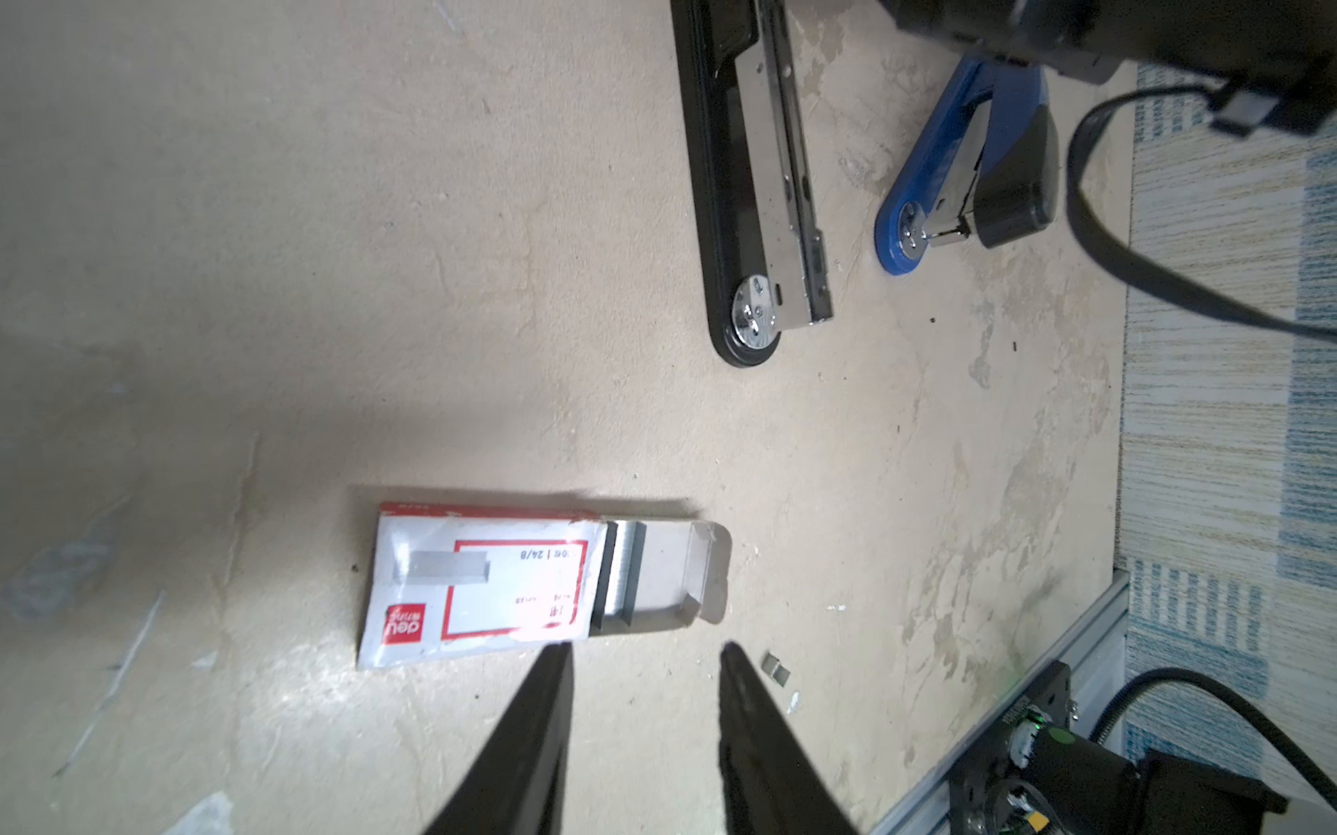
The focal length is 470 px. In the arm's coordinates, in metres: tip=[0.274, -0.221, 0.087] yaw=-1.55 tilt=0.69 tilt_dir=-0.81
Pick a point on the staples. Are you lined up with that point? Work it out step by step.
Staples: at (621, 575)
Where the gripper would land if it went straight down: (532, 573)
Gap right in the picture ~ 0.038 m
Gap up in the picture ~ -0.011 m
Picture right, in the arm's axes = (cos(yaw), sin(yaw)) = (cos(-1.55), sin(-1.55)) = (0.021, -1.000)
Picture up, in the arm's axes = (-sin(yaw), cos(yaw)) = (1.000, 0.021)
Move = gap right * picture right + gap up * picture up = 0.038 * (0.021, -1.000) + (-0.011) * (1.000, 0.021) = (-0.010, -0.038) m
Target = tip + move = (0.274, -0.221) + (-0.010, -0.038) = (0.264, -0.259) m
Distance to move = sqrt((-0.010)**2 + (-0.038)**2) = 0.039 m
Lined up (within 0.02 m)? 0.039 >= 0.02, so no
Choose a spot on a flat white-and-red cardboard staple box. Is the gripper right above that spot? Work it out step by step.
Flat white-and-red cardboard staple box: at (480, 582)
Where the gripper would land if it went straight down: (532, 573)
Gap right in the picture ~ -0.015 m
Gap up in the picture ~ 0.000 m
Picture right, in the arm's axes = (cos(yaw), sin(yaw)) = (cos(-1.55), sin(-1.55)) = (0.021, -1.000)
Picture up, in the arm's axes = (-sin(yaw), cos(yaw)) = (1.000, 0.021)
Move = gap right * picture right + gap up * picture up = -0.015 * (0.021, -1.000) + 0.000 * (1.000, 0.021) = (0.000, 0.015) m
Target = tip + move = (0.274, -0.221) + (0.000, 0.015) = (0.274, -0.206) m
Distance to move = sqrt(0.000**2 + 0.015**2) = 0.015 m
Lined up (within 0.02 m)? 0.015 < 0.02, so yes
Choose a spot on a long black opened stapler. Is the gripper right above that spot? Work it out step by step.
Long black opened stapler: at (760, 218)
Where the gripper would land if it went straight down: (532, 573)
Gap right in the picture ~ 0.083 m
Gap up in the picture ~ 0.114 m
Picture right, in the arm's axes = (cos(yaw), sin(yaw)) = (cos(-1.55), sin(-1.55)) = (0.021, -1.000)
Picture up, in the arm's axes = (-sin(yaw), cos(yaw)) = (1.000, 0.021)
Move = gap right * picture right + gap up * picture up = 0.083 * (0.021, -1.000) + 0.114 * (1.000, 0.021) = (0.116, -0.081) m
Target = tip + move = (0.274, -0.221) + (0.116, -0.081) = (0.390, -0.302) m
Distance to move = sqrt(0.116**2 + (-0.081)**2) = 0.141 m
Lined up (within 0.02 m)? 0.141 >= 0.02, so no
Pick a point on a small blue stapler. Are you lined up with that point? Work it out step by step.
Small blue stapler: at (940, 180)
Where the gripper would land if it went straight down: (532, 573)
Gap right in the picture ~ 0.218 m
Gap up in the picture ~ 0.158 m
Picture right, in the arm's axes = (cos(yaw), sin(yaw)) = (cos(-1.55), sin(-1.55)) = (0.021, -1.000)
Picture up, in the arm's axes = (-sin(yaw), cos(yaw)) = (1.000, 0.021)
Move = gap right * picture right + gap up * picture up = 0.218 * (0.021, -1.000) + 0.158 * (1.000, 0.021) = (0.163, -0.215) m
Target = tip + move = (0.274, -0.221) + (0.163, -0.215) = (0.437, -0.436) m
Distance to move = sqrt(0.163**2 + (-0.215)**2) = 0.270 m
Lined up (within 0.02 m)? 0.270 >= 0.02, so no
